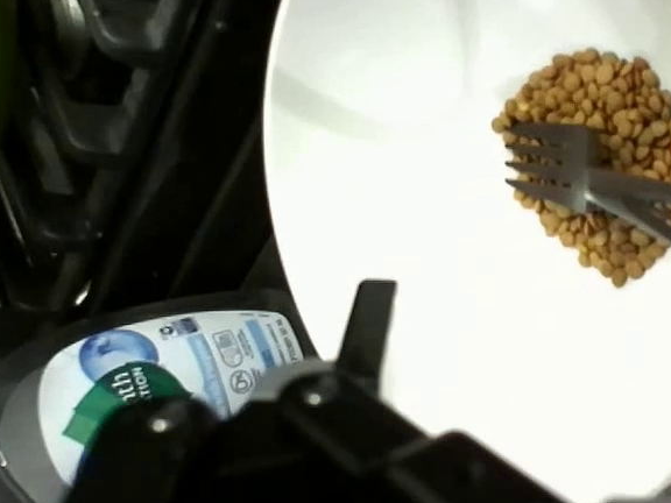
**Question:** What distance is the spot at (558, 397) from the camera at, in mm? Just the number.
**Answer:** 257

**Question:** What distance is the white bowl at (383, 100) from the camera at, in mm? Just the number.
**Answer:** 277

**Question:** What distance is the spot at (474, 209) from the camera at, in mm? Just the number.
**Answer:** 285

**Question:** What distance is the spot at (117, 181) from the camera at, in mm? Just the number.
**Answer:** 356

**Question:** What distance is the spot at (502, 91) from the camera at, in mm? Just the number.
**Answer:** 265

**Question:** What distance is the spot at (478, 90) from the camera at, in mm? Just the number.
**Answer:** 269

